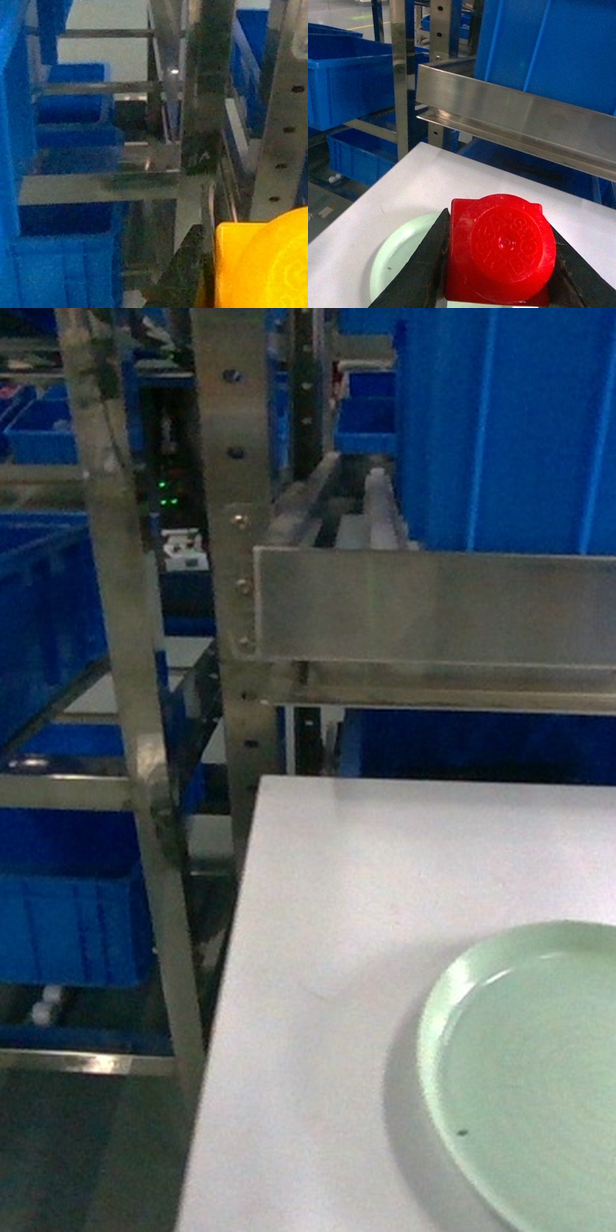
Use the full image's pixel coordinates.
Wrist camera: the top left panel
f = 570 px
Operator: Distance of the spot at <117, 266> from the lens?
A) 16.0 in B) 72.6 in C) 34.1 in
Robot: C) 34.1 in
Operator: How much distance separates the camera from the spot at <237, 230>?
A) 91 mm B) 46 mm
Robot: A) 91 mm
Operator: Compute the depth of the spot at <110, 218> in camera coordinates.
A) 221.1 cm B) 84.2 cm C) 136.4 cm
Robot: B) 84.2 cm
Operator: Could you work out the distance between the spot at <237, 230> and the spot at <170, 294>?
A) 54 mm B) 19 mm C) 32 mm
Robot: B) 19 mm
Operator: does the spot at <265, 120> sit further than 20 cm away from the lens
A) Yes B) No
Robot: A) Yes
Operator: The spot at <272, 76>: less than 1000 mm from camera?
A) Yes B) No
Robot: A) Yes
